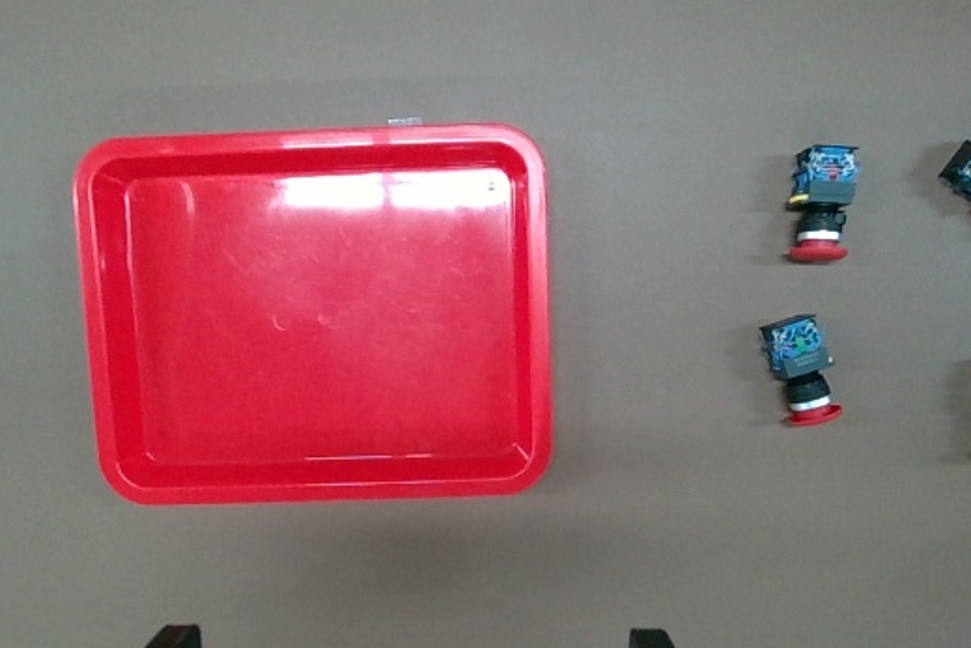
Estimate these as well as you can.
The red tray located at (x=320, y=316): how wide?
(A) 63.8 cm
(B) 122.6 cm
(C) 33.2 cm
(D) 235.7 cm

(C)

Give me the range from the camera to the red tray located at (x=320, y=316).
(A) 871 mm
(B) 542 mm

(B)

